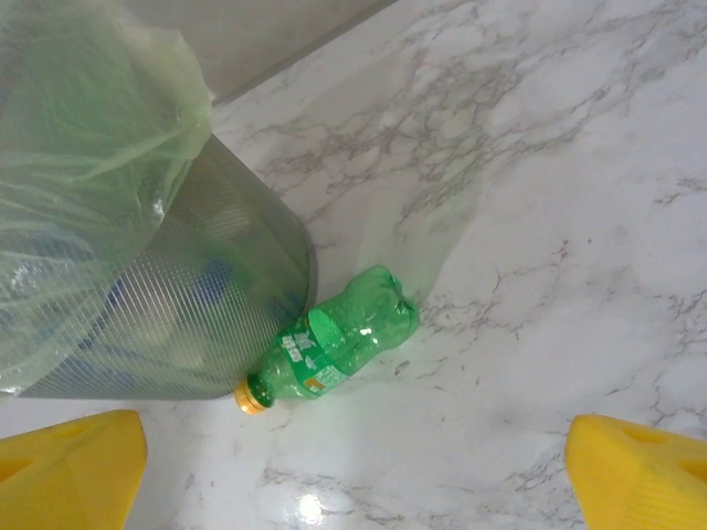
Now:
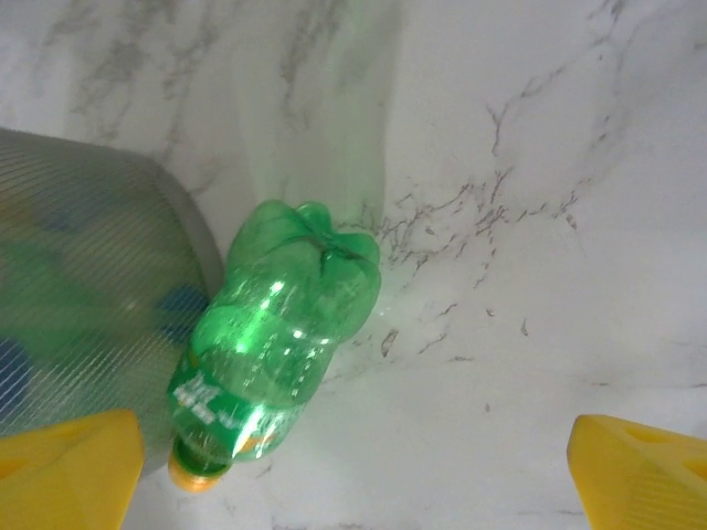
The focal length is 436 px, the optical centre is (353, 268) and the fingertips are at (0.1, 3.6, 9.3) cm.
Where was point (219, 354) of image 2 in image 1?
[323, 325]
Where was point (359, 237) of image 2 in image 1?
[413, 304]
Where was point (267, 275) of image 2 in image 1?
[369, 298]
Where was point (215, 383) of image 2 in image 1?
[314, 340]
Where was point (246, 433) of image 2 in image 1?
[314, 374]
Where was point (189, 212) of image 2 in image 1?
[312, 255]
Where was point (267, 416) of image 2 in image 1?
[330, 370]
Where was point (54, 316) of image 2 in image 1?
[253, 268]
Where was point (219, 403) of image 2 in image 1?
[309, 351]
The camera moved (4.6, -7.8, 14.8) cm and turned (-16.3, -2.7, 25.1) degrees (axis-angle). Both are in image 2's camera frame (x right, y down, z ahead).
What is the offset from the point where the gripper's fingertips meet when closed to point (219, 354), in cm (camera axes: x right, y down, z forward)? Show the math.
Same point in image 1: (323, 325)
Lens distortion: small
With the camera's turn undone = (323, 325) rotated by (16.3, 2.7, -25.1) degrees = (343, 207)
Parallax in y = 207 − 354 = -147 px
Pixels from centre = 207 − 268 = -61 px
Depth = (focal length × move down − pixels from centre × move ahead) ÷ parallax = (436 × (-7.8) − (-61) × 14.8) ÷ (-147) = (-3400.8 − (-902.8)) ÷ (-147) = -2498 ÷ (-147) = 17.0 cm
Right of the camera = (x − centre x) × depth ÷ focal length = (219 − 353) × 17.0 ÷ 436 = -5.2 cm
Down from the camera = (y − centre y) × depth ÷ focal length = (354 − 268) × 17.0 ÷ 436 = 3.4 cm
From the fingertips = (right, down, depth) − fingertips = (-5.2, 3.4, 17.0) − (0.1, 3.6, 9.3) = (-5.3, -0.2, 7.7) cm
Is that point where the fingertips would close? no
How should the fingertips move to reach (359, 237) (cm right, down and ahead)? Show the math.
Same point in image 1: (413, 304)
Lens distortion: small
With the camera's turn undone = (413, 304) rotated by (16.3, 2.7, -25.1) degrees = (418, 148)
Parallax in y = 148 − 237 = -89 px
Pixels from centre = 148 − 268 = -120 px
Depth = (focal length × move down − pixels from centre × move ahead) ÷ parallax = (436 × (-7.8) − (-120) × 14.8) ÷ (-89) = (-3400.8 − (-1776)) ÷ (-89) = -1624.8 ÷ (-89) = 18.3 cm
Right of the camera = (x − centre x) × depth ÷ focal length = (359 − 353) × 18.3 ÷ 436 = 0.3 cm
Down from the camera = (y − centre y) × depth ÷ focal length = (237 − 268) × 18.3 ÷ 436 = -1.3 cm
From the fingertips = (right, down, depth) − fingertips = (0.3, -1.3, 18.3) − (0.1, 3.6, 9.3) = (0.2, -4.9, 9.0) cm
Is that point where the fingertips would close? no
